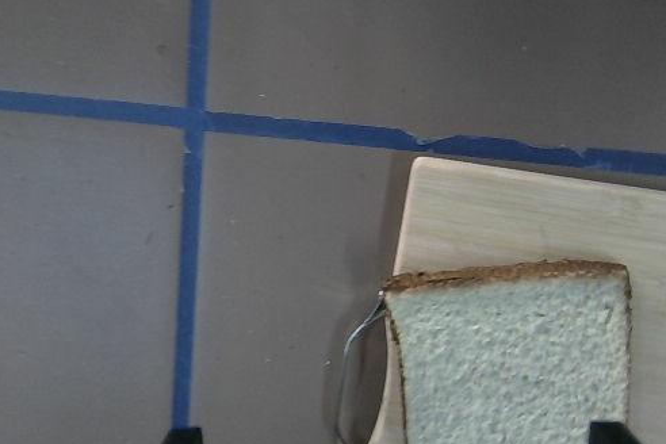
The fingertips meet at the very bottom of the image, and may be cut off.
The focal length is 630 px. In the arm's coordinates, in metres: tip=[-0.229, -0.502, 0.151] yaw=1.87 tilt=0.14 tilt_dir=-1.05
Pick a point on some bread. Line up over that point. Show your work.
Bread: pixel (515, 349)
Going straight down, the gripper lands at: (409, 300)
Offset right in the image ≈ 0.047 m
Offset up in the image ≈ -0.023 m
Image right, in the arm's axes = (cos(yaw), sin(yaw)) = (cos(1.87), sin(1.87)) = (-0.295, 0.956)
Image up, in the arm's axes = (-sin(yaw), cos(yaw)) = (-0.956, -0.295)
Move = offset right · image right + offset up · image up = 0.047 · (-0.295, 0.956) + (-0.023) · (-0.956, -0.295) = (0.008, 0.052) m
New position = tip + move = (-0.229, -0.502) + (0.008, 0.052) = (-0.221, -0.450) m
Distance to move = √(0.008² + 0.052²) = 0.053 m
Lined up already (within 0.02 m)? 0.053 ≥ 0.02, so no
